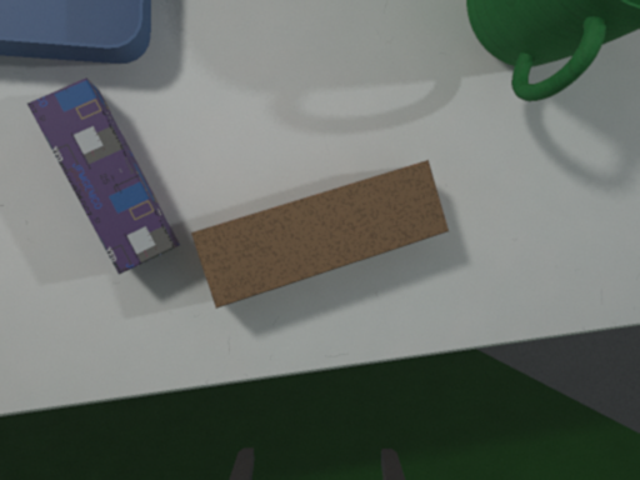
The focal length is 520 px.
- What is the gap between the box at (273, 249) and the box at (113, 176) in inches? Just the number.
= 0.4
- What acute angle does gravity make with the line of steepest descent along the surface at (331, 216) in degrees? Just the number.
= 90
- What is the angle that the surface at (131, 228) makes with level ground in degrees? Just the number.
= 0
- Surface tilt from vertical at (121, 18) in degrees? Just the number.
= 90
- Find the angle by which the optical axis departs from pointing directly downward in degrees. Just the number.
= 10
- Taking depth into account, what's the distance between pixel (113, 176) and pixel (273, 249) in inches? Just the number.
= 3.7
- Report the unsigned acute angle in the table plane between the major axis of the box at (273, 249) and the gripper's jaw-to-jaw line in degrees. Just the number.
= 18
